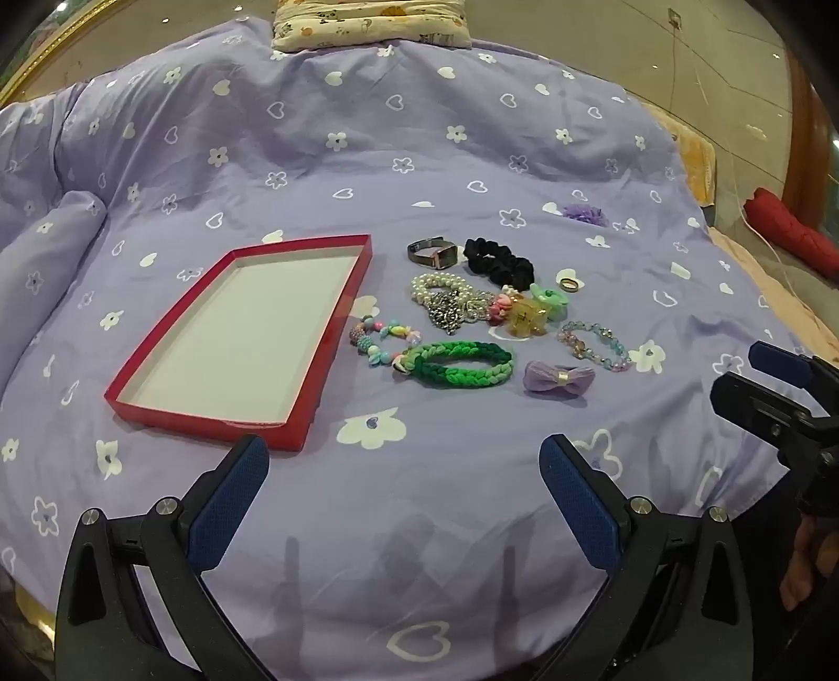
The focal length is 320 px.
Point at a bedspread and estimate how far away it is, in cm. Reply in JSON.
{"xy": [419, 524], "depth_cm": 14.5}
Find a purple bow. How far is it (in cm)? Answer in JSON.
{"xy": [558, 377], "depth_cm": 19.8}
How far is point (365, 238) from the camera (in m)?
0.385
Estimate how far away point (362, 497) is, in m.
0.157
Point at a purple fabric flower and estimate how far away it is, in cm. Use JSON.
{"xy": [585, 213], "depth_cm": 44.4}
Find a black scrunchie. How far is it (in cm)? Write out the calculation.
Position in the image: (498, 261)
Endpoints: (465, 246), (534, 283)
Size in the image = √((534 − 465)² + (283 − 246)²) = 78 px
True size ≈ 8.6 cm
Depth = focal length × true size / size in the image = 320 × 8.6 / 78 = 35.3 cm
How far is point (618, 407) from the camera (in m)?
0.190
